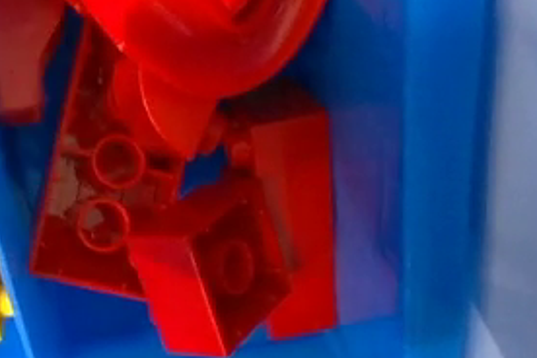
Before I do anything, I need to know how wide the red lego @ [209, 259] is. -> 0.035 m
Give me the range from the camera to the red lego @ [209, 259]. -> 0.176 m
